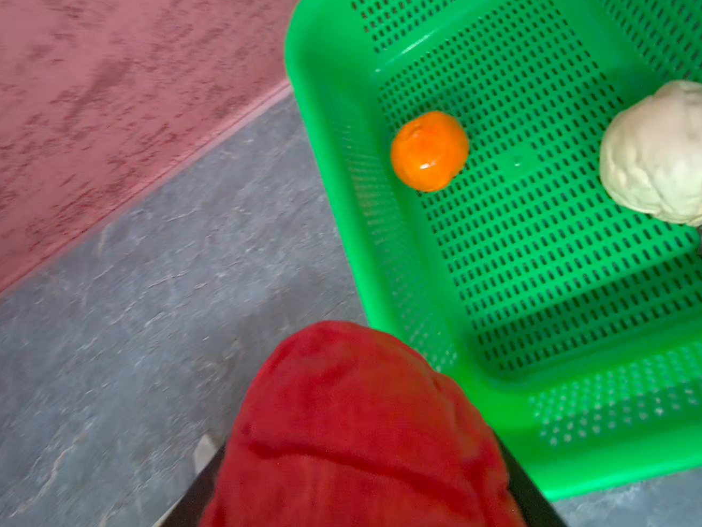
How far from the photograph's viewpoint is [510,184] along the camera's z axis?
292 millimetres

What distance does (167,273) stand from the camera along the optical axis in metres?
0.452

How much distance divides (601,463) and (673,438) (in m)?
0.032

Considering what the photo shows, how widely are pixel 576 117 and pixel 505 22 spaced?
0.358ft

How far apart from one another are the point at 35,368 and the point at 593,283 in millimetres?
701

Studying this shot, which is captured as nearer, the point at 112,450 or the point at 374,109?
the point at 374,109

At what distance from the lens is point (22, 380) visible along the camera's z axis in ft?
1.781

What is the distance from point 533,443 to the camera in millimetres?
201

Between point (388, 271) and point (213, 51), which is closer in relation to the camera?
point (388, 271)

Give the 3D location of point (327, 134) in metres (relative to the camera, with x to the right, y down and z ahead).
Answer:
(-0.018, -0.092, 0.268)

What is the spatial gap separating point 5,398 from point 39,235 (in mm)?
234

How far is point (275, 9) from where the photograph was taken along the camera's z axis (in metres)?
0.351

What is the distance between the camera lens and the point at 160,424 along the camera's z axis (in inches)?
16.48

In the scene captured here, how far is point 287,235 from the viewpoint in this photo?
386mm

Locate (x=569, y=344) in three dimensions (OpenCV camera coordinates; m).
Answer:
(0.157, 0.054, 0.262)

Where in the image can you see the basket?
(532,242)

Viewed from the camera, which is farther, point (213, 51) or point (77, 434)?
point (77, 434)

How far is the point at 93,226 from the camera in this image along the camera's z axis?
0.533 m
